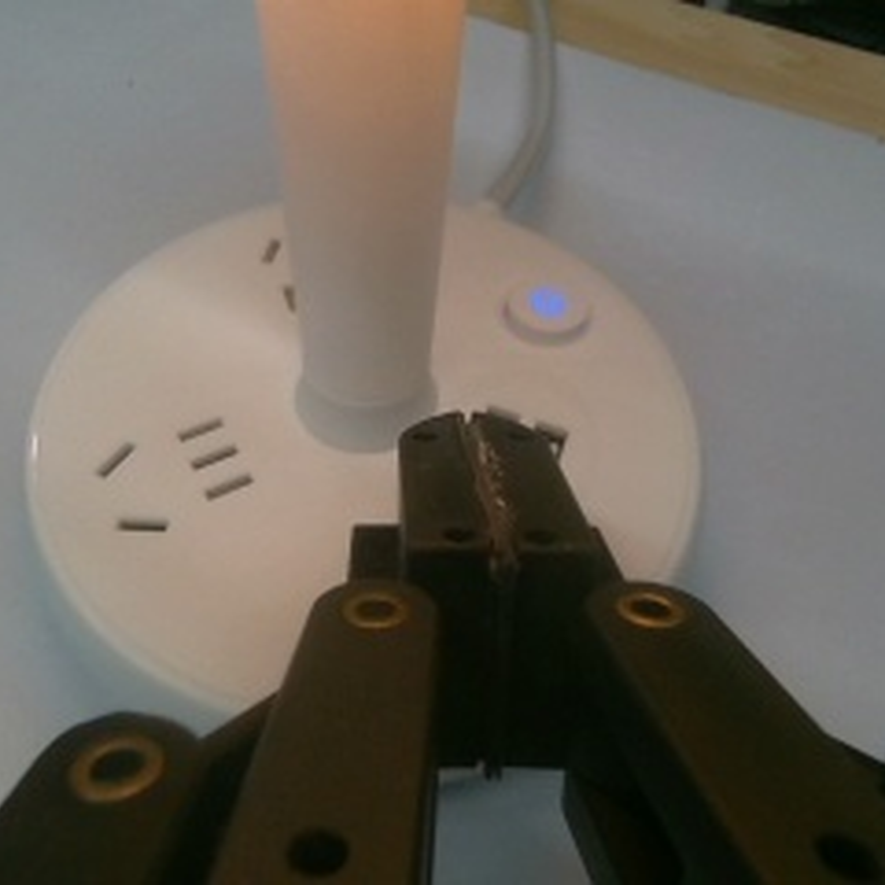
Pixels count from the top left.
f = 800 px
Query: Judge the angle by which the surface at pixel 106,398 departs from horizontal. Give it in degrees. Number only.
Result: 2
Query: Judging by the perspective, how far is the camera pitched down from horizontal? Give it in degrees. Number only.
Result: 54
